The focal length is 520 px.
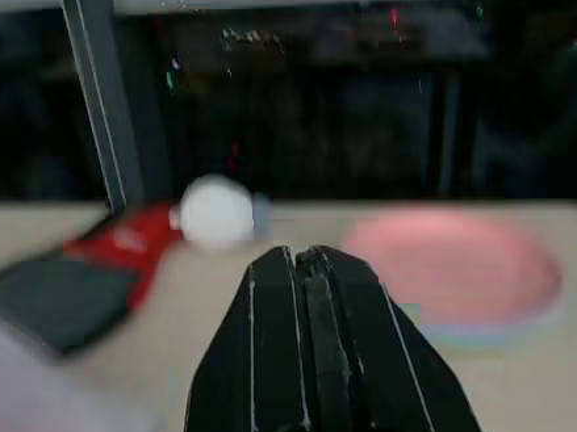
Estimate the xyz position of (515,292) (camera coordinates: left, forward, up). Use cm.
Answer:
(-19.7, 46.6, -6.6)

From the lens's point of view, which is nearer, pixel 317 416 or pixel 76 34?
pixel 317 416

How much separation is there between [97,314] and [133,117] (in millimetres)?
462

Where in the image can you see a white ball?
(217, 213)

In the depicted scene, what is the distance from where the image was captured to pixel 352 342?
6.7 cm

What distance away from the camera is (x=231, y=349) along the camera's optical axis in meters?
0.067

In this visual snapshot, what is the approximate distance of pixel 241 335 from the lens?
6.9 cm

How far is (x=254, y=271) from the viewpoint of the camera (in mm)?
83

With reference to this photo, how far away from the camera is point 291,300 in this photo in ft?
0.246

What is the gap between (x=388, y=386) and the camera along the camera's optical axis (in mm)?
62

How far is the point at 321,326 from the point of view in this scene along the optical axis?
0.071m

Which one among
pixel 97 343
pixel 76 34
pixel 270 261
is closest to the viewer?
pixel 270 261

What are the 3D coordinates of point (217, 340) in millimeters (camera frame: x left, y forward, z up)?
(10, 69, -17)

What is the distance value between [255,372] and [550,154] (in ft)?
3.402

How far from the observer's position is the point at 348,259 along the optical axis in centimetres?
8.7

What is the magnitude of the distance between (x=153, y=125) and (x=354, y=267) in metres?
0.850

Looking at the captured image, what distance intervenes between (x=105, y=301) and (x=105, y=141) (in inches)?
16.00

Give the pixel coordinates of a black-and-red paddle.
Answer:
(69,293)

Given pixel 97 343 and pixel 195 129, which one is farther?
pixel 195 129
